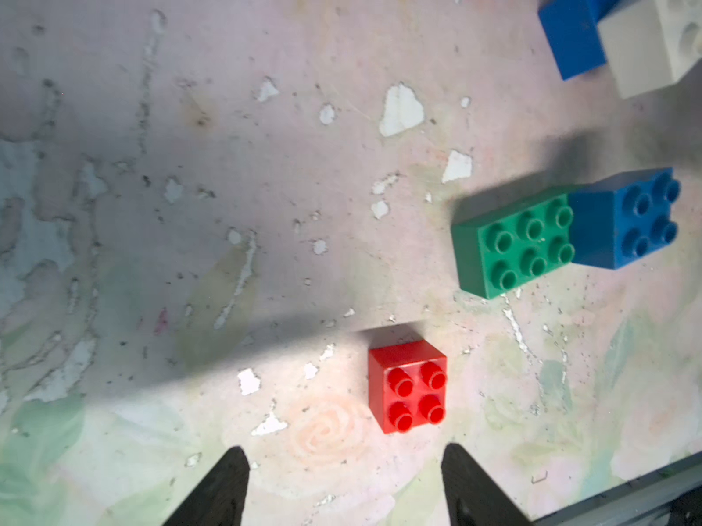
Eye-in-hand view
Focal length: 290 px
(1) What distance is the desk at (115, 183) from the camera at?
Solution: 10.0 centimetres.
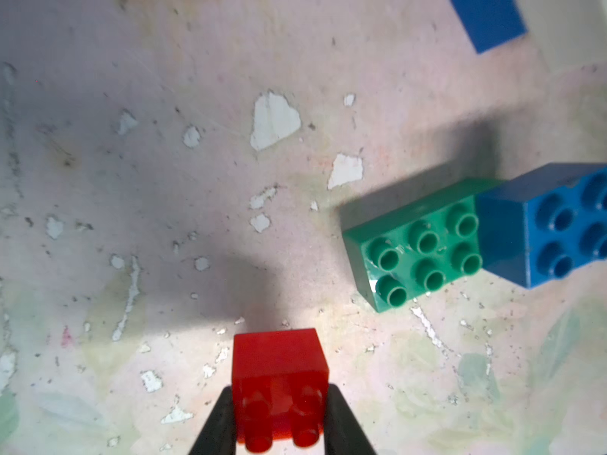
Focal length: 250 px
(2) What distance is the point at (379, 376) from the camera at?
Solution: 14.2 centimetres.
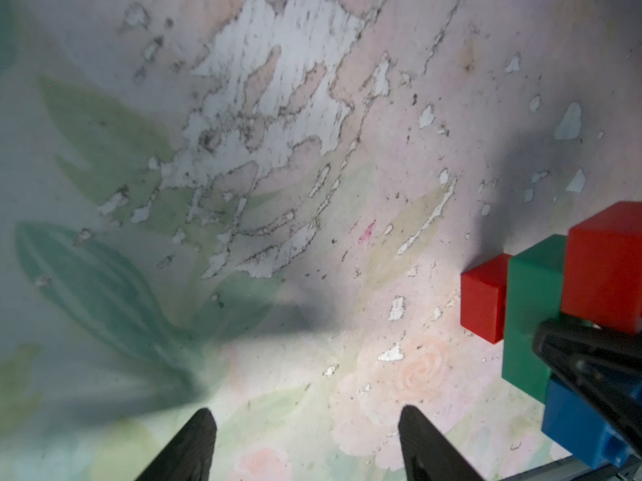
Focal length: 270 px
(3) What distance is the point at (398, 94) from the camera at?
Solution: 10.2 centimetres.
